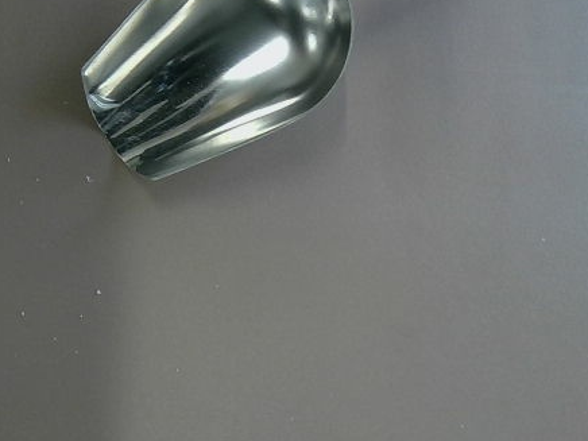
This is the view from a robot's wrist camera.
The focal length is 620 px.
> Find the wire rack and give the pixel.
I can't tell, because I don't see any wire rack.
> Point to the metal scoop, then give the depth in mm.
(220, 47), 316 mm
> Depth reading at the spot at (482, 243)?
approximately 358 mm
